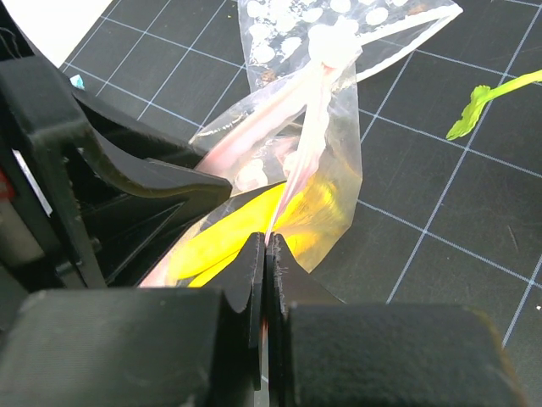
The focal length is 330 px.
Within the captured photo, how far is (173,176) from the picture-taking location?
4.98 inches

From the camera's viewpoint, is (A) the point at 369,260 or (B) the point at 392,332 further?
(A) the point at 369,260

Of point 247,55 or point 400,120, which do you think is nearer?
point 400,120

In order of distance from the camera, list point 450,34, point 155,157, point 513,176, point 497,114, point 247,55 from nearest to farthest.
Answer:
1. point 155,157
2. point 513,176
3. point 497,114
4. point 450,34
5. point 247,55

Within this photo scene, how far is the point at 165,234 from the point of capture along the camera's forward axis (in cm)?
14.9

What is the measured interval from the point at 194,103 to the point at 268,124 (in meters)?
0.360

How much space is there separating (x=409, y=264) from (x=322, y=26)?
344mm

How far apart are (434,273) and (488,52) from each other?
280 mm

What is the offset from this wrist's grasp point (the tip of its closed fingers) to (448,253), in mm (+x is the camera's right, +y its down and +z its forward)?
(184, 33, 190)

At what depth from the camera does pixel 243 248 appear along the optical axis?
0.120 m

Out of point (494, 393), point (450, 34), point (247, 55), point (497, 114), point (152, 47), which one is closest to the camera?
point (494, 393)

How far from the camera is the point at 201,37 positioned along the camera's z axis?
0.521 metres

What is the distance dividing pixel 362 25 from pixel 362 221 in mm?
279

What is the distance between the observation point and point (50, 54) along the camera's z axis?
23.35 inches

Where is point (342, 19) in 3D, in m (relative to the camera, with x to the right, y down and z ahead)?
(0.099, -0.257, 0.463)

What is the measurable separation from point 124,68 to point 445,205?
0.518 meters

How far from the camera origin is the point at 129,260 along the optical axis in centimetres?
12.9

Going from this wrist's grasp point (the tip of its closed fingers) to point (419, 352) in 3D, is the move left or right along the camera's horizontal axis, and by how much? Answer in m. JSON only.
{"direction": "right", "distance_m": 0.017}

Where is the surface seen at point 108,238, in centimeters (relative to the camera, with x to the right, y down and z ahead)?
(-6.1, 1.3, 12.4)

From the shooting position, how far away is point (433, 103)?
1.296ft

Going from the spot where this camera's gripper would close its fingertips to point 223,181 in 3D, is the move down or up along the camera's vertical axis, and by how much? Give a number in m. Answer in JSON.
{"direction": "up", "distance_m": 0.028}

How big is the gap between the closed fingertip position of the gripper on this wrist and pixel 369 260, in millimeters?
236

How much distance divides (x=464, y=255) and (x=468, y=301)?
0.351 meters

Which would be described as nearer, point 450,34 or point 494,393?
point 494,393

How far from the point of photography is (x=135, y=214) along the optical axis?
125 millimetres

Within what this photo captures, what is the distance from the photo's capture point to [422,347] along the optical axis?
0.031 meters

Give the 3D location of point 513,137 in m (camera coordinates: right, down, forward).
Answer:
(0.265, -0.072, 0.360)
